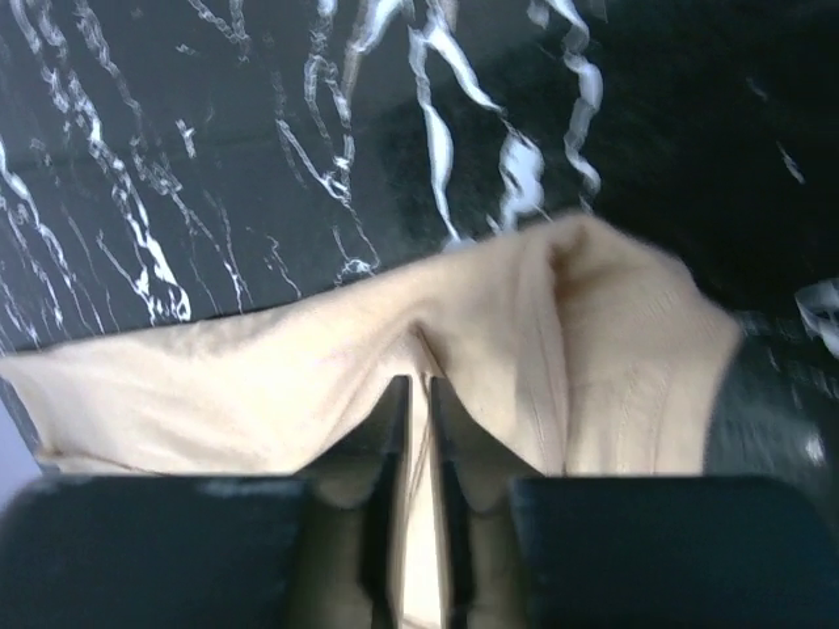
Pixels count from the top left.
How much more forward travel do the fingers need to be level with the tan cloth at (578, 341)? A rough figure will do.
1cm ahead.

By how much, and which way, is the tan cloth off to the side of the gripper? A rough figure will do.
For the tan cloth: 5cm to the right.

